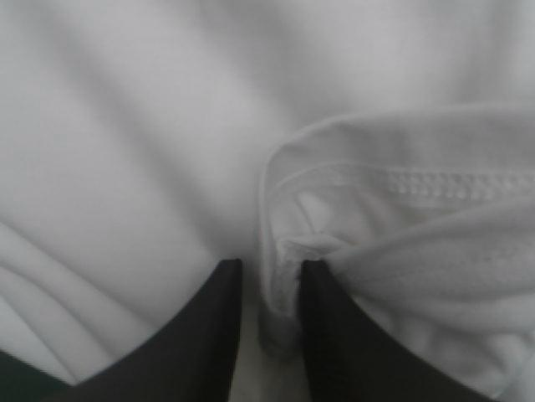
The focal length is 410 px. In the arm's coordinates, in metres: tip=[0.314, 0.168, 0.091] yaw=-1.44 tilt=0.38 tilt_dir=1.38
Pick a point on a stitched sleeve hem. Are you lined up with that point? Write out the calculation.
Stitched sleeve hem: pixel (435, 180)
Where the gripper would land: (277, 282)
Error right in the picture ≈ 0.042 m
Error up in the picture ≈ 0.035 m
Picture right, in the arm's axes = (cos(yaw), sin(yaw)) = (cos(-1.44), sin(-1.44)) = (0.130, -0.991)
Picture up, in the arm's axes = (-sin(yaw), cos(yaw)) = (0.991, 0.130)
Move = error right × picture right + error up × picture up = 0.042 × (0.130, -0.991) + 0.035 × (0.991, 0.130) = (0.040, -0.037) m
New position = tip + move = (0.314, 0.168) + (0.040, -0.037) = (0.354, 0.131) m
Distance to move = √(0.040² + (-0.037)²) = 0.054 m
Lined up (within 0.02 m)? 0.054 ≥ 0.02, so no
